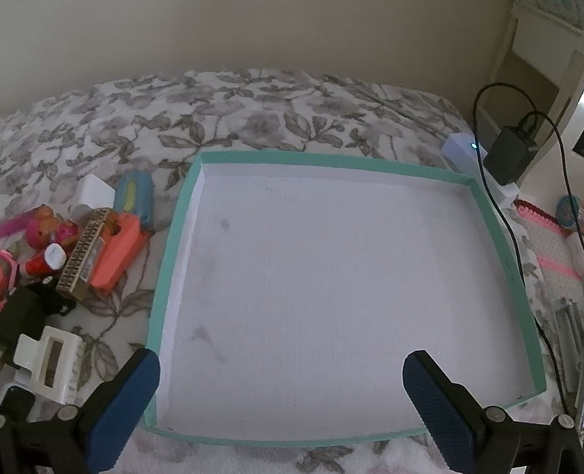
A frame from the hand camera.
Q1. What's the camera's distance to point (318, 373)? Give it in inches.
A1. Around 7.0in.

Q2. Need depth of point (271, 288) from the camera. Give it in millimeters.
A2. Somewhere near 212mm.

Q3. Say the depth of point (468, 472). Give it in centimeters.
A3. Somewhere near 4.7cm.

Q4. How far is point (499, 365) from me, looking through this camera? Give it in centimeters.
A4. I'd estimate 18.3cm.

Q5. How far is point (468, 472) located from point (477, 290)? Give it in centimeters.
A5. Around 21.4cm.

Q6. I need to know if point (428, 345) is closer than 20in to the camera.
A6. yep

